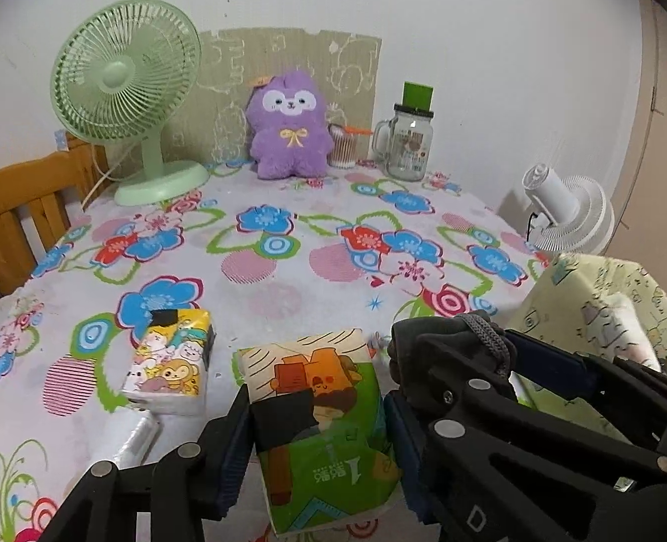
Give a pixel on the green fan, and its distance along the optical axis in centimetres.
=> (127, 96), 27.9 cm
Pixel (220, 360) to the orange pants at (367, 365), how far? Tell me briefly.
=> I can't spot any orange pants.
